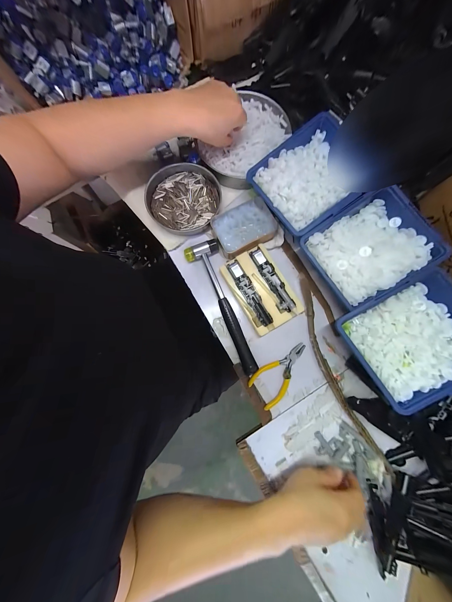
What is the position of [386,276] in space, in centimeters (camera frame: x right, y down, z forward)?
(23.4, -3.6, 28.2)

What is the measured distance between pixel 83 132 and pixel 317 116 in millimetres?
349

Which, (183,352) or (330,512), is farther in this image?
(183,352)

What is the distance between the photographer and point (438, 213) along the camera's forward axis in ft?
1.01

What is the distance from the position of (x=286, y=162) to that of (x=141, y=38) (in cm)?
39.0

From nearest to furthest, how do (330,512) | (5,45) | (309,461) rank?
(330,512)
(309,461)
(5,45)

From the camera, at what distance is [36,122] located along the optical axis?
24.5 cm

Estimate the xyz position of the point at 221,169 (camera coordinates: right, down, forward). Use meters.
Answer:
(-0.009, -0.246, 0.360)

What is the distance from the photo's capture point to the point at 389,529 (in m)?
0.27

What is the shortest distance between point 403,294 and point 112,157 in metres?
0.48

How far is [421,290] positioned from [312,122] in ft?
1.03

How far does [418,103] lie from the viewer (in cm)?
30.5

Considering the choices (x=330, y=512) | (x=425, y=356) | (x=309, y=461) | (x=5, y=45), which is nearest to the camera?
(x=330, y=512)

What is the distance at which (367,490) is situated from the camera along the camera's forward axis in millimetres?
290

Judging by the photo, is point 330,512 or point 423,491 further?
point 423,491

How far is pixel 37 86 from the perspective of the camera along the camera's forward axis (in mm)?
340

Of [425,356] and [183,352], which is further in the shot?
[183,352]

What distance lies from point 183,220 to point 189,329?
239mm

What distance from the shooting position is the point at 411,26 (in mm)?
278

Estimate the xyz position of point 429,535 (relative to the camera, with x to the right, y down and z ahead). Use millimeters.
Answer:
(272, 314, 259)

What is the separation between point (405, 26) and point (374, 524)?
2.353 feet

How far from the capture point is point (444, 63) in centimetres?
27.0

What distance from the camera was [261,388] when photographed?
319 mm
